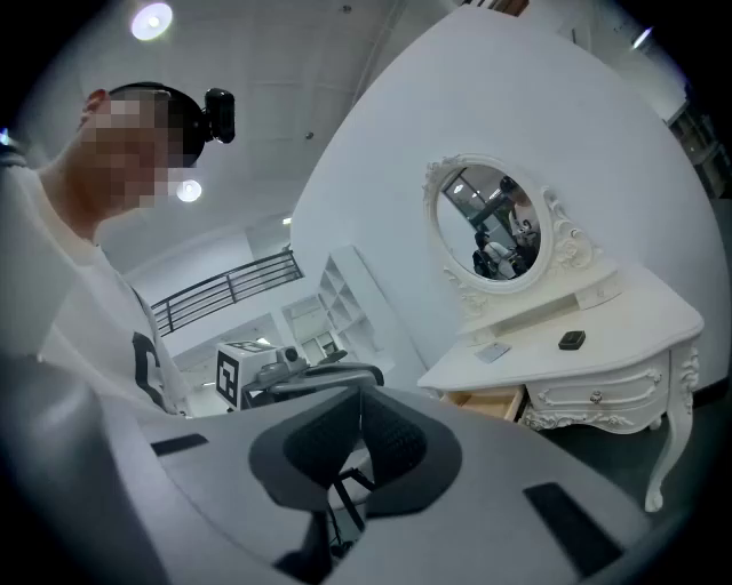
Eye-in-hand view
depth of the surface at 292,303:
3313 millimeters
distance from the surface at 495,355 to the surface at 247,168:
4596 millimeters
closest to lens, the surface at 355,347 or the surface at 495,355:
the surface at 495,355
